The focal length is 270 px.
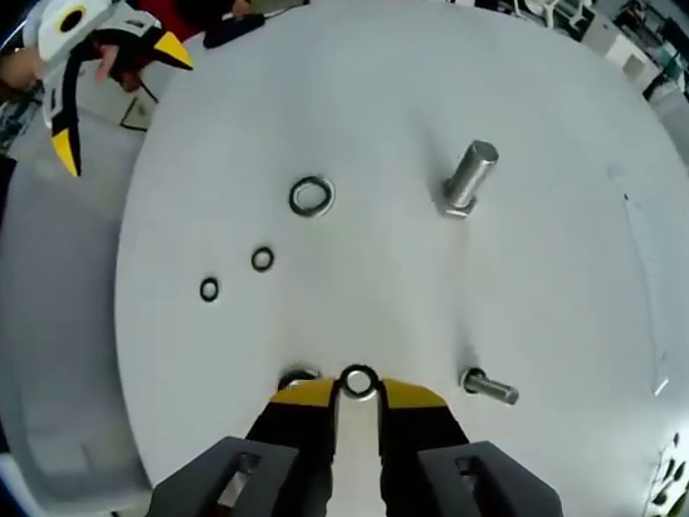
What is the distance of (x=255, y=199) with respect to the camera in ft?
0.656

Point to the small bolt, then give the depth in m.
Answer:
[489,389], 0.119 m

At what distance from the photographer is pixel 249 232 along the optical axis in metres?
0.192

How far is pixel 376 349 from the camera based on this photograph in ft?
0.534

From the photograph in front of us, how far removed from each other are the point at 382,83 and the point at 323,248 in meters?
0.187

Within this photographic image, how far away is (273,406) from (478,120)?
0.275 m

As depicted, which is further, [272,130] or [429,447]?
[272,130]

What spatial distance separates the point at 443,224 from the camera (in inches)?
7.20

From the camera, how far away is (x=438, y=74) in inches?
9.19

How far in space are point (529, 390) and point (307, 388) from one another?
6.50 inches

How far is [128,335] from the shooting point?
0.176m

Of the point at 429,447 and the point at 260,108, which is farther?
the point at 260,108

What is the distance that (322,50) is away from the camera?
0.258 m

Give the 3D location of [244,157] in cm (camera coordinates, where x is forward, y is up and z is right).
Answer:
(21.4, 9.0, -8.9)

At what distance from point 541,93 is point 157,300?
485 millimetres

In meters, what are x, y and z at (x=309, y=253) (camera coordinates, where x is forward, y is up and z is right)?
(0.184, 0.004, -0.024)

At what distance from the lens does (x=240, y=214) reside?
197 millimetres

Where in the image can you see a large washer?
(297, 379)

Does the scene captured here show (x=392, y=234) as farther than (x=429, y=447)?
Yes
